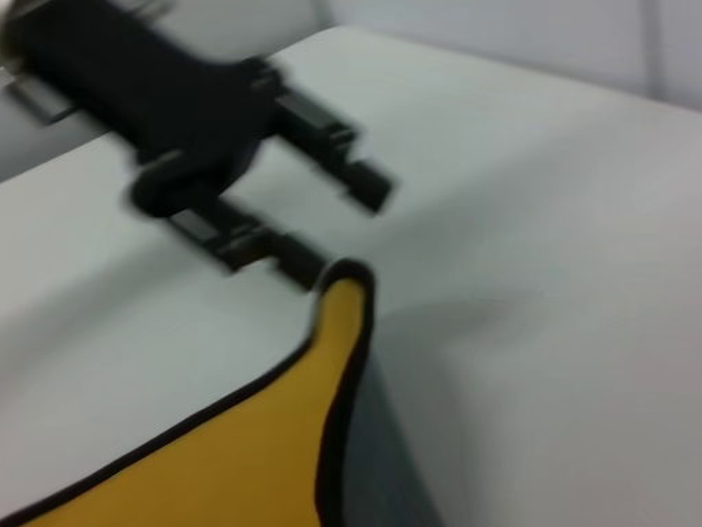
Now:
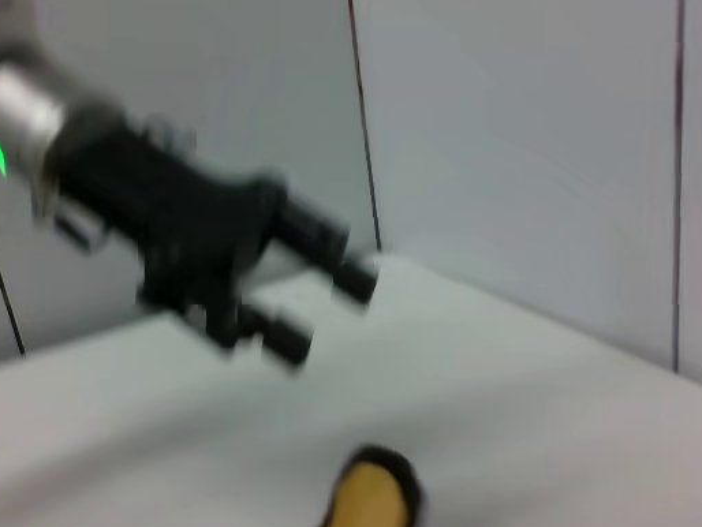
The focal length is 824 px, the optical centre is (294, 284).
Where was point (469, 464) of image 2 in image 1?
[455, 243]
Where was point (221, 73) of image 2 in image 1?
out of view
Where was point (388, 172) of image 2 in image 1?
out of view
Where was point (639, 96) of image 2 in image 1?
out of view
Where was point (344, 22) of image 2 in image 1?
out of view
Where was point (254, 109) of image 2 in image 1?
out of view
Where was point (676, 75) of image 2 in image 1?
out of view
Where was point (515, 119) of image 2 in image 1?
out of view
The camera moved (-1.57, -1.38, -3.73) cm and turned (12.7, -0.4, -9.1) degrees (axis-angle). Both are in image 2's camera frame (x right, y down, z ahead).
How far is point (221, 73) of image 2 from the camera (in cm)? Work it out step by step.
Match in image 1: out of view, so can't triangulate
Depth by eye ≈ 79.7 cm
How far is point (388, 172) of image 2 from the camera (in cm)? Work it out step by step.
Match in image 1: out of view, so can't triangulate
Depth by eye ≈ 86.8 cm
